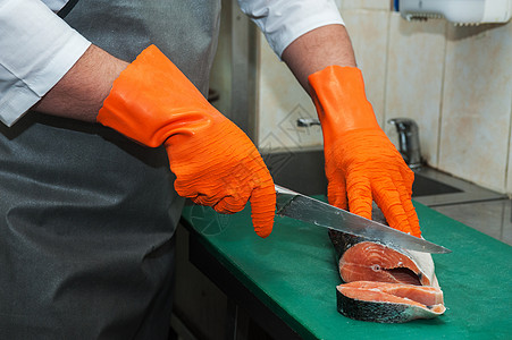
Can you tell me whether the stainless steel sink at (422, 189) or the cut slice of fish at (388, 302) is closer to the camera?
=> The cut slice of fish.
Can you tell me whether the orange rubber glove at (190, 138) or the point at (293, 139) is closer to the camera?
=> The orange rubber glove at (190, 138).
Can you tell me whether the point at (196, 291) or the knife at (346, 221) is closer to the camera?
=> The knife at (346, 221).
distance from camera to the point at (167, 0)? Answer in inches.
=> ~47.3 inches.
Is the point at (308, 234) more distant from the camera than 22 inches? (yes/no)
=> Yes.
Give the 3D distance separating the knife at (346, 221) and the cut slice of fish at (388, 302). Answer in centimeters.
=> ~12.0 centimeters.
